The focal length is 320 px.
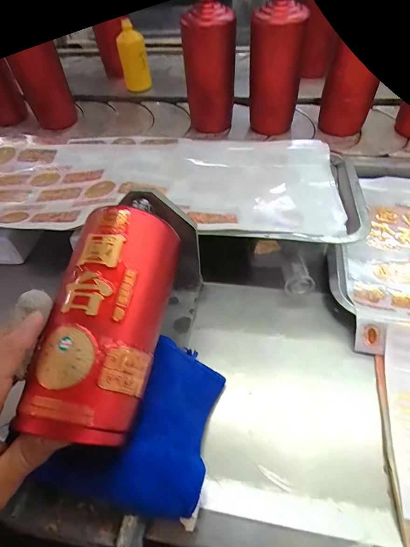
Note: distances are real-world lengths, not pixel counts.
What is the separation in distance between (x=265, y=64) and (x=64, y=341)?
1.646 feet

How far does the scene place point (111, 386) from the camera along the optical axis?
204 mm

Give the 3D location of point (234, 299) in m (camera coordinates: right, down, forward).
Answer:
(0.034, 0.030, 0.368)

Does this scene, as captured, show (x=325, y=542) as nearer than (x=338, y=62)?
Yes

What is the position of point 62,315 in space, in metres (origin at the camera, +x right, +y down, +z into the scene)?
(-0.095, 0.028, 0.213)

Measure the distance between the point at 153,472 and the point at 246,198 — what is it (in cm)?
31.7

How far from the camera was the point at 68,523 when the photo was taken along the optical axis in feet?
0.738

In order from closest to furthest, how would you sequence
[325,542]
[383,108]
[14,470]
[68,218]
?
[14,470] → [325,542] → [68,218] → [383,108]

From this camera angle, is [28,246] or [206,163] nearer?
[28,246]

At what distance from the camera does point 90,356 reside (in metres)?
0.201

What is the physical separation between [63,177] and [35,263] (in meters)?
0.135

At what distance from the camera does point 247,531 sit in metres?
0.222

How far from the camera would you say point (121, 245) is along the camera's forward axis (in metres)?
0.233

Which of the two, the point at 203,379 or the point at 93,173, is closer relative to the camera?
the point at 203,379

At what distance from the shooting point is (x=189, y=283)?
0.364 m

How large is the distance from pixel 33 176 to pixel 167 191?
0.681ft

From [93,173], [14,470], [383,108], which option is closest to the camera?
[14,470]

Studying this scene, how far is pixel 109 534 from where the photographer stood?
21.8 centimetres

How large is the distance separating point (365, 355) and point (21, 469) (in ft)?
0.974

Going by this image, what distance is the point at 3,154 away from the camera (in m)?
0.493

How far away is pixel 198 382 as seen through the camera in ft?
0.897

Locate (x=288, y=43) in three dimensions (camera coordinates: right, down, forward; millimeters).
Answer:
(122, -338, 469)

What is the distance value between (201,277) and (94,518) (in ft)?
0.762
